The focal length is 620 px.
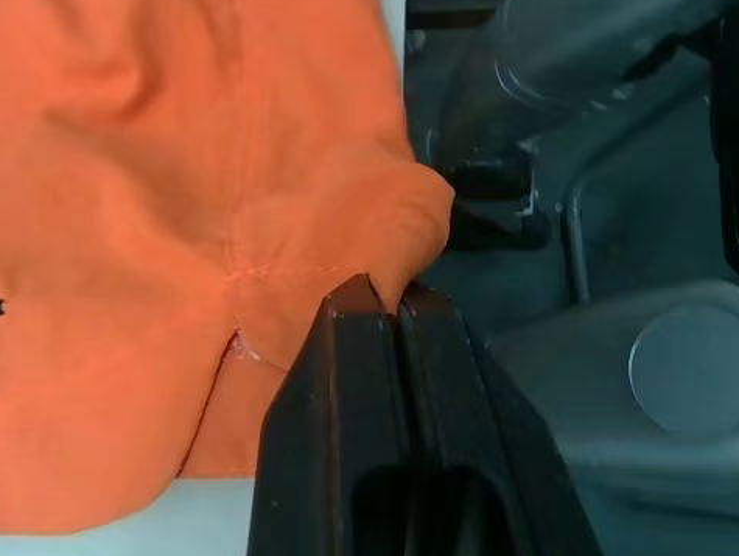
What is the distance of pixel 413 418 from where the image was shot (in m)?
0.07

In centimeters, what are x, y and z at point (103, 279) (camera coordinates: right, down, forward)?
(-5.9, 0.0, 13.2)

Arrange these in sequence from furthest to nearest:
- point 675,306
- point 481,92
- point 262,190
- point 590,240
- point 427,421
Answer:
point 590,240 > point 481,92 > point 675,306 > point 262,190 > point 427,421

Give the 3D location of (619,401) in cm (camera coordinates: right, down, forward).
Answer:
(12.8, 6.3, 32.6)

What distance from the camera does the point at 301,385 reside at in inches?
2.81

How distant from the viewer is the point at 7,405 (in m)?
0.13

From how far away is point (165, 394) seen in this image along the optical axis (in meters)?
0.12

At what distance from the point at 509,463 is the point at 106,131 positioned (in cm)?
12.5

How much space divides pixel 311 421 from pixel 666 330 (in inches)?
11.37

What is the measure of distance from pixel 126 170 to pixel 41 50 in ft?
0.15

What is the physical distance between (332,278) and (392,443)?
44 mm

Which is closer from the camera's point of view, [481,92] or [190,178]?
[190,178]

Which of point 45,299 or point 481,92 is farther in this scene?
point 481,92

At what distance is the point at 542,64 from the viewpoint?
0.44 m

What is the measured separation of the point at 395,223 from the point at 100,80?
9.6 cm

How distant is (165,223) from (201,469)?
0.05m

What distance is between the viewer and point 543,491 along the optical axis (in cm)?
6.3

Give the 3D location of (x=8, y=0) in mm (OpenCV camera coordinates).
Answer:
(-97, -75, 155)

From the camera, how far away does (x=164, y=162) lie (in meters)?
0.14

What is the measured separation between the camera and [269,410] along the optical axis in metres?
0.07

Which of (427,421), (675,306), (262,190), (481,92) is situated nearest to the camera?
(427,421)

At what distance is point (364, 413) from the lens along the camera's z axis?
2.52 inches

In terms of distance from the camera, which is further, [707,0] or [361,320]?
[707,0]
